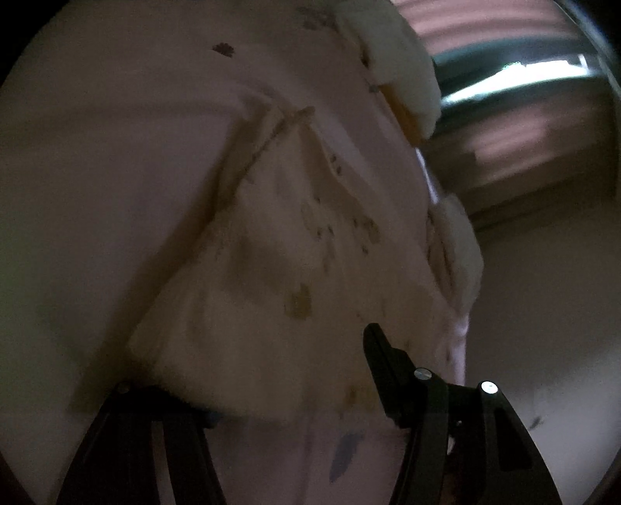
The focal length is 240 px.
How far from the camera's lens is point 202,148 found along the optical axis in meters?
0.127

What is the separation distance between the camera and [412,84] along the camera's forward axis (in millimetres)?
436

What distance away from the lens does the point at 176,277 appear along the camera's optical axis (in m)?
0.097

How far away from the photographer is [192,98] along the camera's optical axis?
12.6 cm

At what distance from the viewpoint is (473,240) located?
61.0 cm

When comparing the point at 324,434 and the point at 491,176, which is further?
the point at 491,176

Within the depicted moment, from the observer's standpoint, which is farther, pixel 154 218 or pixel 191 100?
pixel 191 100

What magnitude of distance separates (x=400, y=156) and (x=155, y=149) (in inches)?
19.64

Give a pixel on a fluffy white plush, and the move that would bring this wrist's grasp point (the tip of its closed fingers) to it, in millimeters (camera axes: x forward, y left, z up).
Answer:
(396, 66), offset (252, -194, 482)

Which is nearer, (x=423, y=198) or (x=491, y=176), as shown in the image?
(x=423, y=198)

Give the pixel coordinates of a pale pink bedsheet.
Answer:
(98, 163)

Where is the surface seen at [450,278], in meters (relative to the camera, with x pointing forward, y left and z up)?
(0.556, -0.368, -0.039)

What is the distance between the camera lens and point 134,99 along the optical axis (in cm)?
8.8

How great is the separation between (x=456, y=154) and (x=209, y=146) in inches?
55.33

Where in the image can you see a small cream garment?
[272,248]

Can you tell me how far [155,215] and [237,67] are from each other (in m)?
0.195

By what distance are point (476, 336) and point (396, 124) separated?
123.2 cm

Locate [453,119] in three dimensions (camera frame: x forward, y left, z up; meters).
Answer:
(0.922, -0.743, 0.752)

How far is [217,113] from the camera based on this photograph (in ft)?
0.472

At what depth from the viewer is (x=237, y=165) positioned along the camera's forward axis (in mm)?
143
